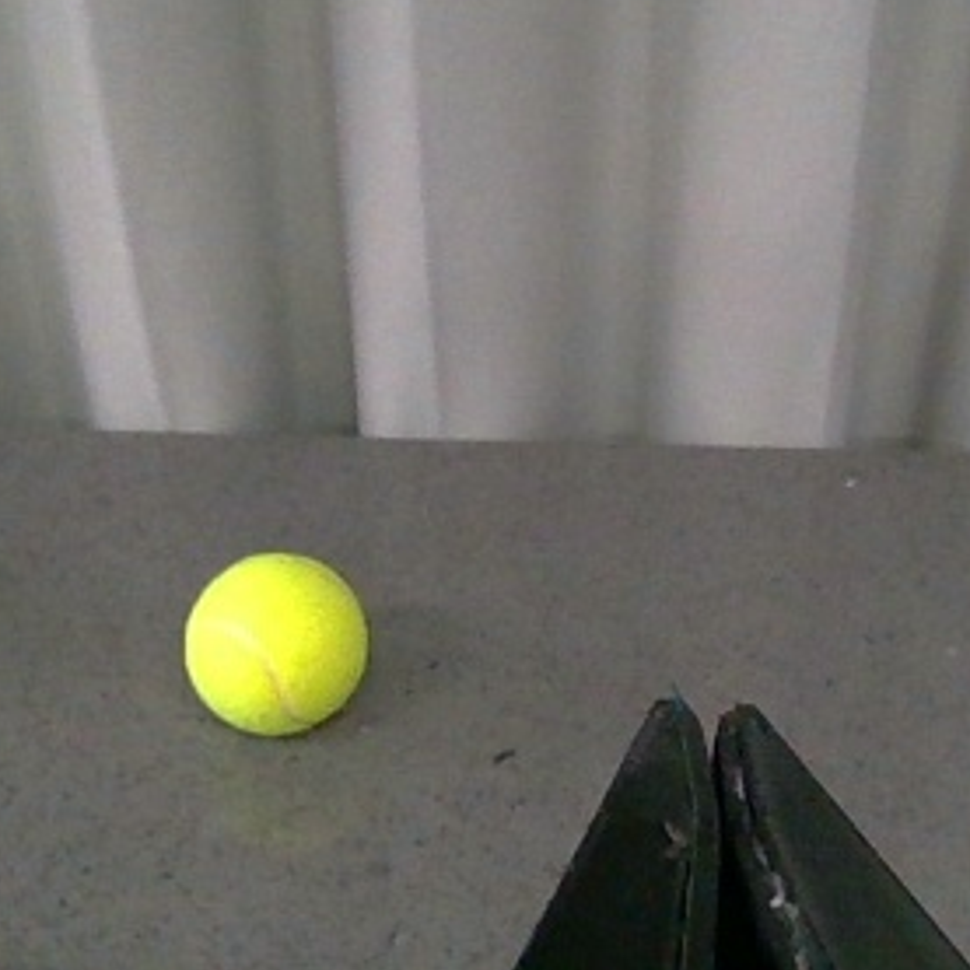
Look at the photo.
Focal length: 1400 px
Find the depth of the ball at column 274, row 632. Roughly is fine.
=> 20 in.
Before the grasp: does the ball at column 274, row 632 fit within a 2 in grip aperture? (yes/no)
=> No.
